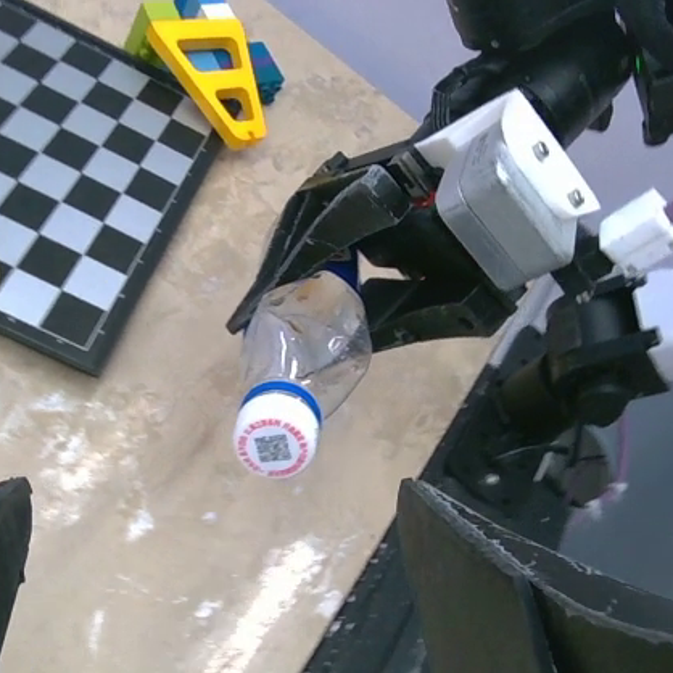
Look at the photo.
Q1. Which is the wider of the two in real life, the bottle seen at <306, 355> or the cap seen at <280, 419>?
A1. the bottle

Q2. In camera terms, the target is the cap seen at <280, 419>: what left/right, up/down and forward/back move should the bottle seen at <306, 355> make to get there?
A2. 1.2 cm left, 2.4 cm down and 3.4 cm back

